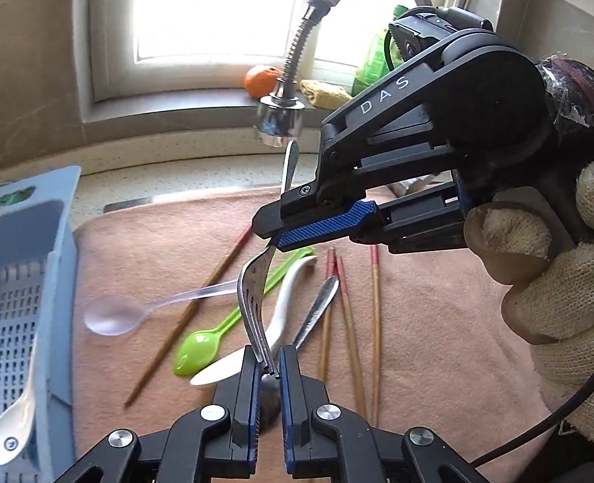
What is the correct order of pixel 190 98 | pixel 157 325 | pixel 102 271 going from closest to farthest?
pixel 157 325, pixel 102 271, pixel 190 98

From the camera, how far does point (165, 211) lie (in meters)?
0.299

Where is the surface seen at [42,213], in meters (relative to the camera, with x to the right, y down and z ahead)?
(-0.247, -0.037, 0.216)

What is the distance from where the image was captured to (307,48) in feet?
1.697

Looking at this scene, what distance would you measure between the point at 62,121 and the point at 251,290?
0.419 meters

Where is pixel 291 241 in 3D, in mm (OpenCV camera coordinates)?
(-3, 0, 159)

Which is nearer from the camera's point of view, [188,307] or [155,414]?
[155,414]

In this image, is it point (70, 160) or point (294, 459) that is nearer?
point (294, 459)

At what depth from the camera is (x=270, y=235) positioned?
6.21 inches

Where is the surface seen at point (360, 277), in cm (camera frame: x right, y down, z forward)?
(6.3, 3.4, 28.9)

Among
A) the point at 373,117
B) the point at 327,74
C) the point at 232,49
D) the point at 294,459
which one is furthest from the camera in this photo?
the point at 327,74

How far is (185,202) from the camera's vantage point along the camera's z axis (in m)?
0.312

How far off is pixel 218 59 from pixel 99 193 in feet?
1.055

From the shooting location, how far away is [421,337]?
25.0cm

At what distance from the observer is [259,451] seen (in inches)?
6.30

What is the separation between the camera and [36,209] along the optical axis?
0.211 meters

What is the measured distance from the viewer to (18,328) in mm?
188

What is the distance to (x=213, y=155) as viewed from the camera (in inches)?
18.56

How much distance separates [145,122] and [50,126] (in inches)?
6.20

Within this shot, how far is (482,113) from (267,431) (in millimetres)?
210

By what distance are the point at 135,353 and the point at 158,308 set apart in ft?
0.140

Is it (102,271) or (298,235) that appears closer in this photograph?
(298,235)

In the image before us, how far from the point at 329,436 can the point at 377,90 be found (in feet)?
0.361
